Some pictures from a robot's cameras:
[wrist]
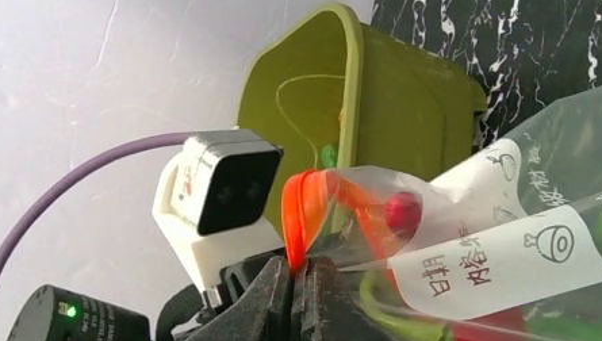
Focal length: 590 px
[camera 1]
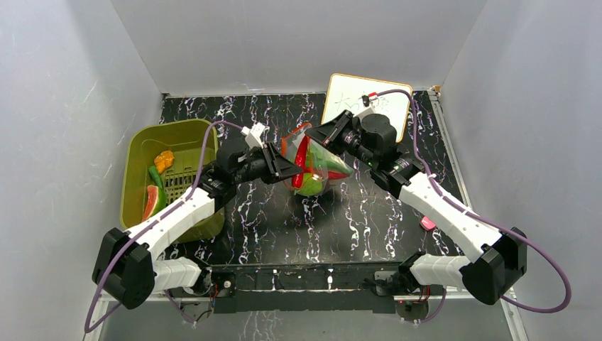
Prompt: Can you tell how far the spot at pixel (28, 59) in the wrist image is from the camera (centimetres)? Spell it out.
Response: sixty-seven centimetres

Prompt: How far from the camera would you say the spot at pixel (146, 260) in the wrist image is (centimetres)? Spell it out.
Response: seventy-four centimetres

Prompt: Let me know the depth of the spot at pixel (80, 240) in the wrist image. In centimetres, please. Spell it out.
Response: seventy-one centimetres

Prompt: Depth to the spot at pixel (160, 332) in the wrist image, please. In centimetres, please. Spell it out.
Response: twenty-nine centimetres

